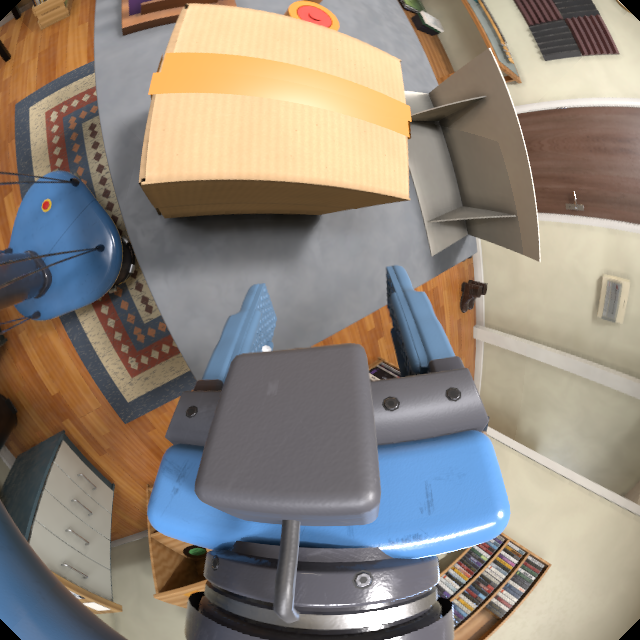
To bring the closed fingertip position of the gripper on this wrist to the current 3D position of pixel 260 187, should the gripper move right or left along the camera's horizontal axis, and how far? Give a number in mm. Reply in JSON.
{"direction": "left", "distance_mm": 56}

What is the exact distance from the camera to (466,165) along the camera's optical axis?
1.652 ft

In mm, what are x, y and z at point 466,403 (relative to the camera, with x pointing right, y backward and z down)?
(39, -61, 22)

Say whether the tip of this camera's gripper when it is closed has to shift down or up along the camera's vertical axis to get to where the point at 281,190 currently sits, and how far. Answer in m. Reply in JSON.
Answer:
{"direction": "up", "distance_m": 0.105}

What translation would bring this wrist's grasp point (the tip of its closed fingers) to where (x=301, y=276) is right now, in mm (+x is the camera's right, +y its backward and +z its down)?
(-36, -285, -58)

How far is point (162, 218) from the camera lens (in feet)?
1.025

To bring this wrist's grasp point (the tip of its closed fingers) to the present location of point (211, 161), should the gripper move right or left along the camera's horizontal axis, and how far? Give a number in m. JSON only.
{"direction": "left", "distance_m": 0.086}

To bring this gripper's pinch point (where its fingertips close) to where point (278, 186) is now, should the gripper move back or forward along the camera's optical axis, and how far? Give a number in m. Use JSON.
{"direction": "forward", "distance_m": 0.049}

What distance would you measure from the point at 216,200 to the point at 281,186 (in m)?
0.082

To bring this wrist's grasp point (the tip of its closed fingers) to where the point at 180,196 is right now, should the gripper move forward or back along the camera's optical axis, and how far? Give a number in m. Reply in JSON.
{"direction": "forward", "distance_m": 0.041}

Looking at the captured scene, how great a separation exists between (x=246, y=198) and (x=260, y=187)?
0.167ft

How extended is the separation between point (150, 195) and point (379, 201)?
23.9 cm

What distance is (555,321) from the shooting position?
1.609m

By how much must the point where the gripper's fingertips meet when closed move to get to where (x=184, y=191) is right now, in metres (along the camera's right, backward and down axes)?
(-0.119, -0.026, -0.093)

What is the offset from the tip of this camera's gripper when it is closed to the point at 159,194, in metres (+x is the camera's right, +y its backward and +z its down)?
(-0.140, -0.019, -0.090)

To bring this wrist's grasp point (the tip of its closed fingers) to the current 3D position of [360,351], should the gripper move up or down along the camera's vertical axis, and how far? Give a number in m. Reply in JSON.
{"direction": "down", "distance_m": 0.022}

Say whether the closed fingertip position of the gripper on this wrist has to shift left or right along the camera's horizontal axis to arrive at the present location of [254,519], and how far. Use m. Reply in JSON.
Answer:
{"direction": "left", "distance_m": 0.018}

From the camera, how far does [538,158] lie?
3.868 feet

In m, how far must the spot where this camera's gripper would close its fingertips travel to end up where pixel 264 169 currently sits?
0.117

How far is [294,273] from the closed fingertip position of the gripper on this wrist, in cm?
28.8
